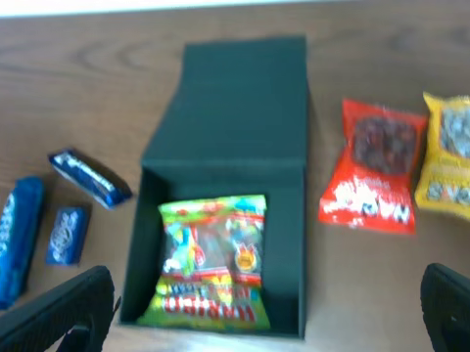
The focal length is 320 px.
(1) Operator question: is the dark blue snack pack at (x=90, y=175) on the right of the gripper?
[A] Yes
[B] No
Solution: [B] No
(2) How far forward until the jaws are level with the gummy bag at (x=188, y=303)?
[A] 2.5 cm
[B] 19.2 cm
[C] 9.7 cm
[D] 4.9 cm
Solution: [B] 19.2 cm
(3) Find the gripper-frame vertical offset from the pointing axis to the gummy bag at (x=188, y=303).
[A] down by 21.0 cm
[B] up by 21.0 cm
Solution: [A] down by 21.0 cm
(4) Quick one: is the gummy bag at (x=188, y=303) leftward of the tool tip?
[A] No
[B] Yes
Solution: [B] Yes
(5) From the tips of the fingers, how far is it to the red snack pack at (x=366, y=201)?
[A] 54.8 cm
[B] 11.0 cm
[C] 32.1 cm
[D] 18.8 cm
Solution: [C] 32.1 cm
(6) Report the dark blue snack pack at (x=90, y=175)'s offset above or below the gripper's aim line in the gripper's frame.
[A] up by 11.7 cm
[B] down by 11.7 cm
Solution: [B] down by 11.7 cm
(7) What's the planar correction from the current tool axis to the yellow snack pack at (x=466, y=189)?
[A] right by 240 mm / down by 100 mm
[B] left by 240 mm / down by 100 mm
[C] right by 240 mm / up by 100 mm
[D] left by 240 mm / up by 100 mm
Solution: [A] right by 240 mm / down by 100 mm
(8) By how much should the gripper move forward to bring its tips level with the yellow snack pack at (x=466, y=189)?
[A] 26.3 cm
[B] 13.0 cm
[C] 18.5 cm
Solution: [A] 26.3 cm
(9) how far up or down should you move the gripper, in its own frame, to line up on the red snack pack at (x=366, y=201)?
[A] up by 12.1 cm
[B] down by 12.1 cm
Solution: [B] down by 12.1 cm
